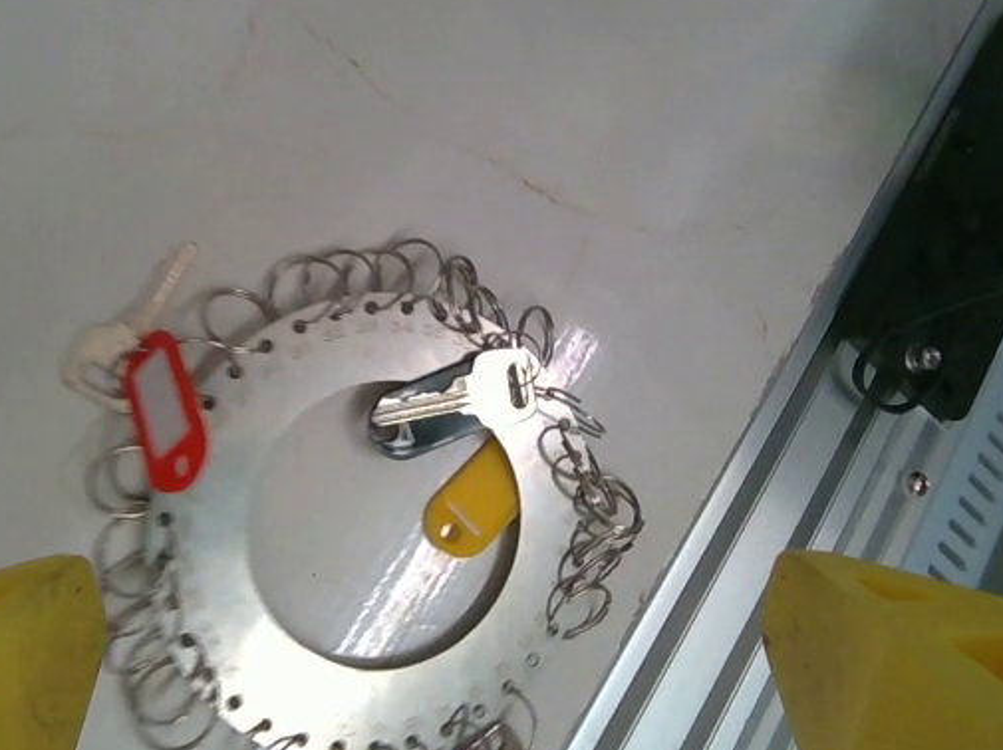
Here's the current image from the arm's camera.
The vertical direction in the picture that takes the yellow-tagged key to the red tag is up.
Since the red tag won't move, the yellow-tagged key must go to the left in the image to meet it.
